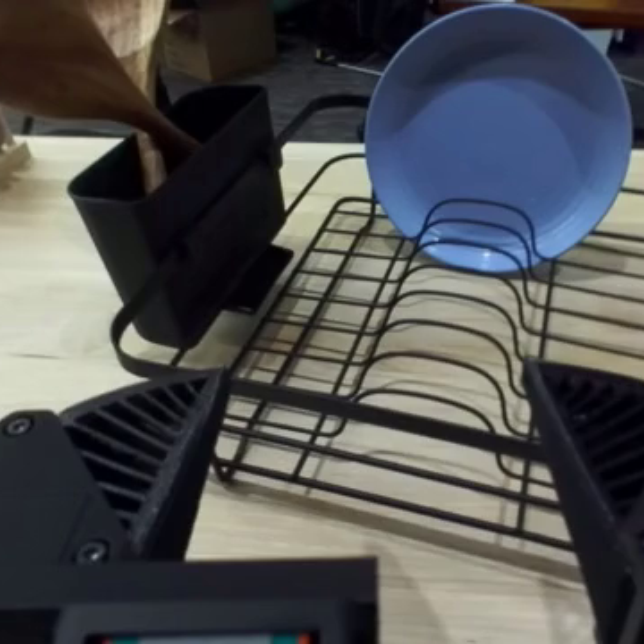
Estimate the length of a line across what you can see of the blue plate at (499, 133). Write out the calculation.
Real span ≈ 17.4 cm
Opposite edges: (367, 138), (630, 138)
Span in pixels = 630 − 367 = 263 px
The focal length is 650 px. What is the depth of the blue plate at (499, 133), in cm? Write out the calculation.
Depth = focal length × real span ÷ span in pixels = 650 × 17.4 ÷ 263 = 43.0 cm
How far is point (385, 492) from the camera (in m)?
0.337
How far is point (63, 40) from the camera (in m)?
0.296
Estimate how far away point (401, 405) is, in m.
0.383
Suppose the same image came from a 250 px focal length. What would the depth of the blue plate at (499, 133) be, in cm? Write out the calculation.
Depth = focal length × real span ÷ span in pixels = 250 × 17.4 ÷ 263 = 16.5 cm
